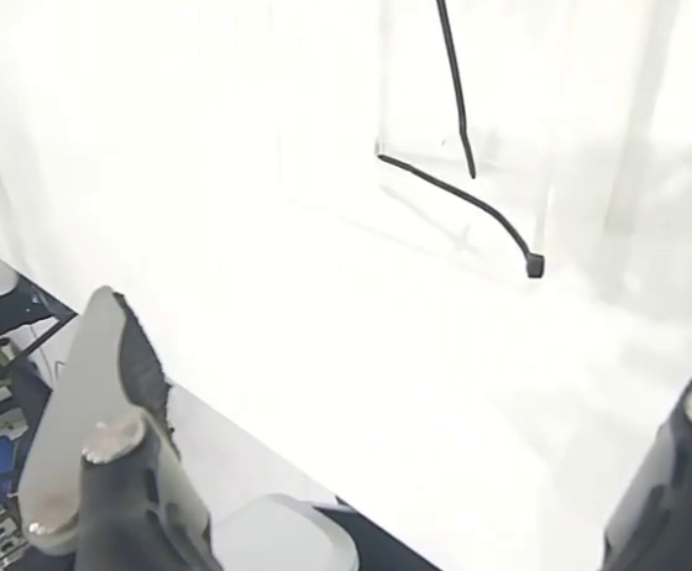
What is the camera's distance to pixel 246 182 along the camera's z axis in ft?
0.936

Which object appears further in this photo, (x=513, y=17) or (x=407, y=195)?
(x=407, y=195)

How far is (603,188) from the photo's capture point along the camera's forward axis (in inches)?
5.60

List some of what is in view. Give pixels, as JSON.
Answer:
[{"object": "clear plastic block", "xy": [616, 48]}]

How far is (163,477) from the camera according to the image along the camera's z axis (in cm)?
8.9

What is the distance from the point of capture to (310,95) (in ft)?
0.729

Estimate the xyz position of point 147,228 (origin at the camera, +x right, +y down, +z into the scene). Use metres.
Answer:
(-0.127, -0.040, 0.399)

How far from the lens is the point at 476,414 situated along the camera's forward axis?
0.710 feet

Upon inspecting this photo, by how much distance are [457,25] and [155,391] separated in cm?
12.7

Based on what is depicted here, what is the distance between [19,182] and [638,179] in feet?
1.849

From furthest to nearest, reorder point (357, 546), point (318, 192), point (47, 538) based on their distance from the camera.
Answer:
1. point (357, 546)
2. point (318, 192)
3. point (47, 538)

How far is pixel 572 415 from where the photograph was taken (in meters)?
0.180

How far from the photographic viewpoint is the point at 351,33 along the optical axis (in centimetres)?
19.2

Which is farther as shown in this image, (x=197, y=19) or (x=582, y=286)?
(x=197, y=19)

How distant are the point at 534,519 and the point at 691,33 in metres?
0.182

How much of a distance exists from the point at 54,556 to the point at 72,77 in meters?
0.367

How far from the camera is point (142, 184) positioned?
1.236 ft

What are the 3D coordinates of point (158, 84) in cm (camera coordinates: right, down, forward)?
(-9.5, -10.8, 31.1)
